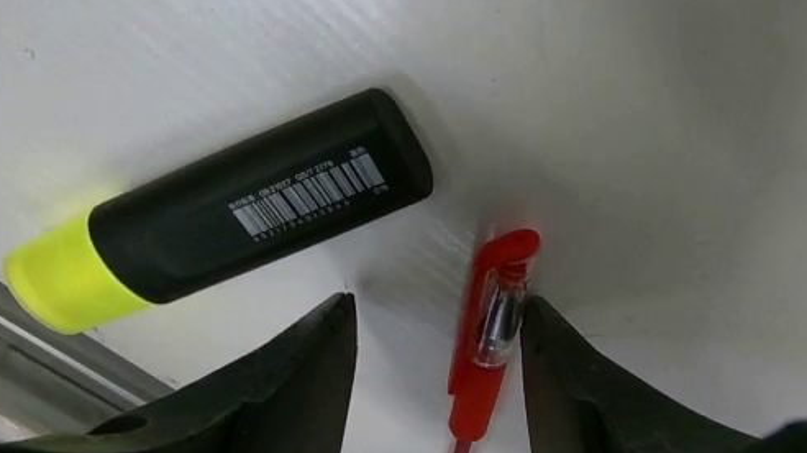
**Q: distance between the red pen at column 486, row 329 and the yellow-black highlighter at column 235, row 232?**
About 2.3 in

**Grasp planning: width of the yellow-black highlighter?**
About 1.0 in

